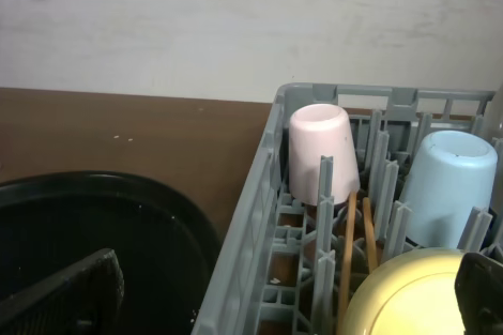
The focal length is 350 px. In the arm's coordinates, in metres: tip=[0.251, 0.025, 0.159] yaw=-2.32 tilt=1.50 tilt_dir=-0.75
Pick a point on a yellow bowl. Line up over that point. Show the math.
Yellow bowl: at (405, 303)
Spot straight below the gripper: below the picture
Error right in the picture ≈ 0.054 m
Error up in the picture ≈ 0.035 m
Picture right, in the arm's axes = (cos(yaw), sin(yaw)) = (cos(-2.32), sin(-2.32)) = (-0.681, -0.732)
Picture up, in the arm's axes = (-sin(yaw), cos(yaw)) = (0.732, -0.681)
Move = error right * picture right + error up * picture up = 0.054 * (-0.681, -0.732) + 0.035 * (0.732, -0.681) = (-0.011, -0.063) m
Goal = tip + move = (0.251, 0.025) + (-0.011, -0.063) = (0.240, -0.038) m
Length of the move = sqrt((-0.011)^2 + (-0.063)^2) = 0.064 m
Lined up already (within 0.02 m)? 0.064 >= 0.02, so no
